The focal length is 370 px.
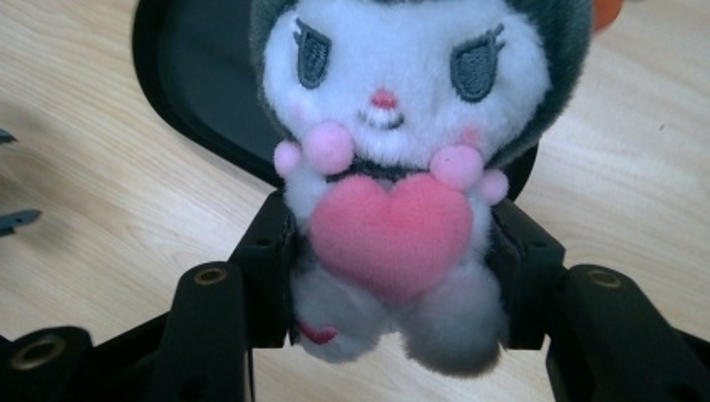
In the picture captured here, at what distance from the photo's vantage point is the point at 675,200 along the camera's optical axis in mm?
246

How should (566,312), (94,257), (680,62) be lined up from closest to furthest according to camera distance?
1. (566,312)
2. (680,62)
3. (94,257)

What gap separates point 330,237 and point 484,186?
0.042m

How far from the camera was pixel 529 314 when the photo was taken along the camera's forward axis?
0.245 ft

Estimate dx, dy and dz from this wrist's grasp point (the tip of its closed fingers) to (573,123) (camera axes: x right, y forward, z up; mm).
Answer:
(144, 141, 61)

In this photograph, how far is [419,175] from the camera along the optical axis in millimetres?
79

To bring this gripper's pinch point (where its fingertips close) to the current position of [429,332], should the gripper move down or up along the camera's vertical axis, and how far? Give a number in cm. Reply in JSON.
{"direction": "down", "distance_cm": 2.1}

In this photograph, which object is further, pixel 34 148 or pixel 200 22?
pixel 34 148

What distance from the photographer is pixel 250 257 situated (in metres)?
0.075

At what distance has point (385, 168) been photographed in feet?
0.264

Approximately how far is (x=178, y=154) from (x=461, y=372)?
27.8 centimetres

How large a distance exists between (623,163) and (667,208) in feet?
0.137

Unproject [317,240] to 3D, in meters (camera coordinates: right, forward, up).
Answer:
(-0.008, 0.078, -0.008)

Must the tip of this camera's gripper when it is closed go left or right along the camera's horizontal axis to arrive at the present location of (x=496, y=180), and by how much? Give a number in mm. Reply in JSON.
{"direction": "right", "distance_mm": 27}

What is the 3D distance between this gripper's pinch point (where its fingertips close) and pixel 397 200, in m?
0.038

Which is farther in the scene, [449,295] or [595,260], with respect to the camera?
[595,260]

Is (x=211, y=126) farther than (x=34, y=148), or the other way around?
(x=34, y=148)

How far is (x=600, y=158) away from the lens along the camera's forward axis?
0.251m

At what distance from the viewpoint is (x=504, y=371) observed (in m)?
0.262

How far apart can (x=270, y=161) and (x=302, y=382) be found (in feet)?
0.565

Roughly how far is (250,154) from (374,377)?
0.194m

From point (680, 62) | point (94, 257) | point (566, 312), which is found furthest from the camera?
point (94, 257)

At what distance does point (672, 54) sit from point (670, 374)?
29.1cm

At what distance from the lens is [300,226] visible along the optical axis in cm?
9.0

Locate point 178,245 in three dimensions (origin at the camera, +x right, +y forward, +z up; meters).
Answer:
(-0.141, 0.291, -0.036)

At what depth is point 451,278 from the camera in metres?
0.076

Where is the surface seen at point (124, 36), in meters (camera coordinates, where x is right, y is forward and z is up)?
(-0.187, 0.293, 0.134)
